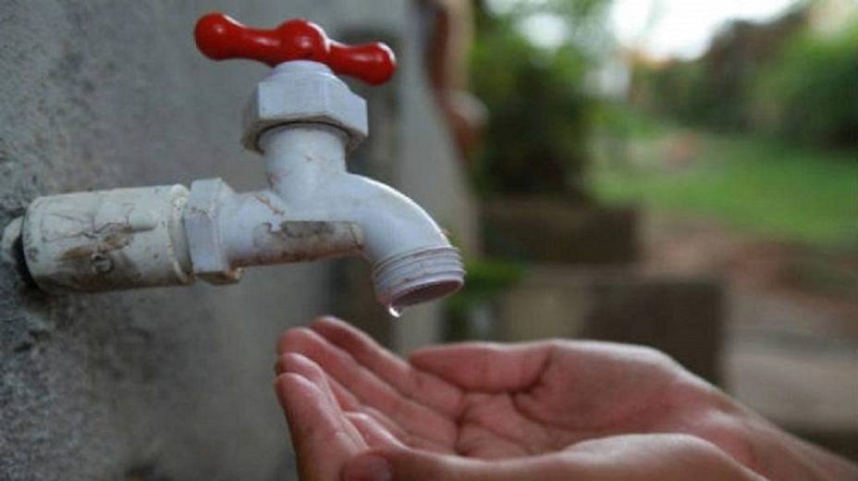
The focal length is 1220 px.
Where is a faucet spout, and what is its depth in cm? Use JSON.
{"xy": [363, 207], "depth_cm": 35.8}
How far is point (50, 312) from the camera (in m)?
0.370
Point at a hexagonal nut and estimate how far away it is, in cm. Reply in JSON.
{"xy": [304, 104], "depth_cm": 35.3}
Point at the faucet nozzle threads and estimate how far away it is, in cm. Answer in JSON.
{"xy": [418, 277], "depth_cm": 34.5}
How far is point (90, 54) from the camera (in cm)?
38.9
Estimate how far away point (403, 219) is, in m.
0.354
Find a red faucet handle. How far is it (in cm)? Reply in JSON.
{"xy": [291, 46], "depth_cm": 36.2}
